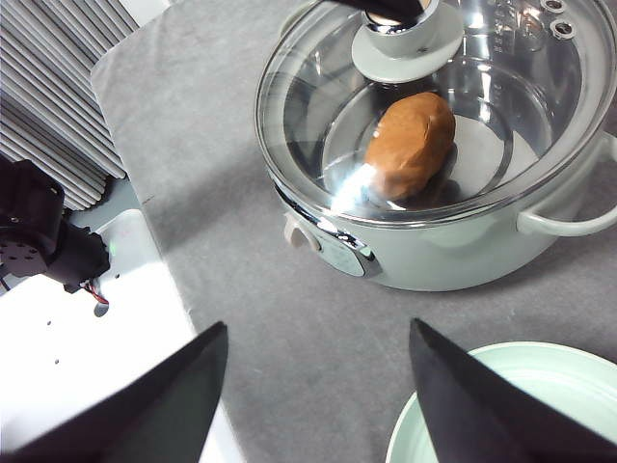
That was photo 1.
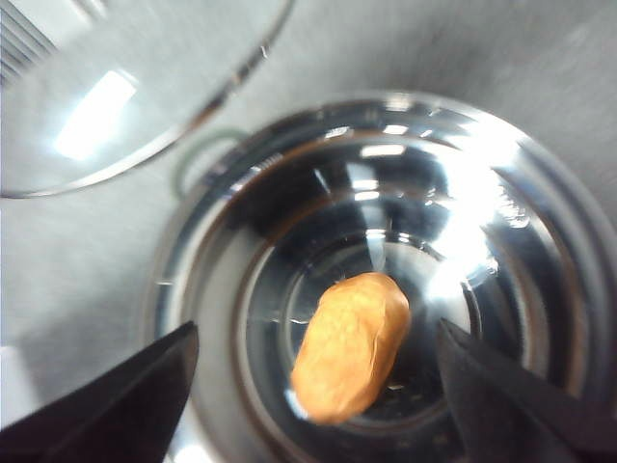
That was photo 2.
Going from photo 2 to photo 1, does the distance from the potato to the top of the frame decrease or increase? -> decrease
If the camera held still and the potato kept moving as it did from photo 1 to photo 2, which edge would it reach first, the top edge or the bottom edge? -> the bottom edge
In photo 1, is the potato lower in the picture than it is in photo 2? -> no
